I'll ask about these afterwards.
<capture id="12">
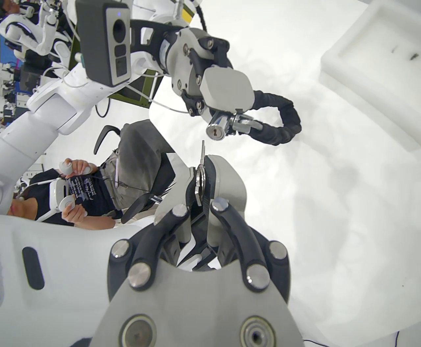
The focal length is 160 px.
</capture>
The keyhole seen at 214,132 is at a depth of 14.7 centimeters.
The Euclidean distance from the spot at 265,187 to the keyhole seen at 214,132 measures 33.0 centimeters.
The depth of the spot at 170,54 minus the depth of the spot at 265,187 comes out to -23.4 centimeters.
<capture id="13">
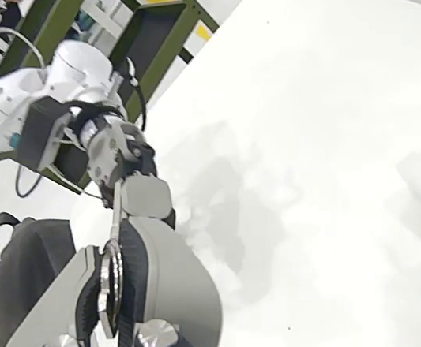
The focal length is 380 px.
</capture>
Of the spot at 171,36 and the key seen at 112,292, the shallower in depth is the key seen at 112,292.
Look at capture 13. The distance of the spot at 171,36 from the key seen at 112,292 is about 109.5 centimeters.
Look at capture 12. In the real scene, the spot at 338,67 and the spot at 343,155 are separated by 18.0 centimeters, point to point.
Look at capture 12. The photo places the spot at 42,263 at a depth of 21.8 centimeters.
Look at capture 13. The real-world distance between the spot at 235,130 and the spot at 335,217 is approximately 21.8 centimeters.
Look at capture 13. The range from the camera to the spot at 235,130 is 59.5 centimeters.
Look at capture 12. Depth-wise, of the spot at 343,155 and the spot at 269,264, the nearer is the spot at 269,264.
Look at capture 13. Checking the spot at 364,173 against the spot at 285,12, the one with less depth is the spot at 364,173.
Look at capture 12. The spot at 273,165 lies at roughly 41.0 centimeters from the camera.
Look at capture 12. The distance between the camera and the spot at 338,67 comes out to 28.7 centimeters.
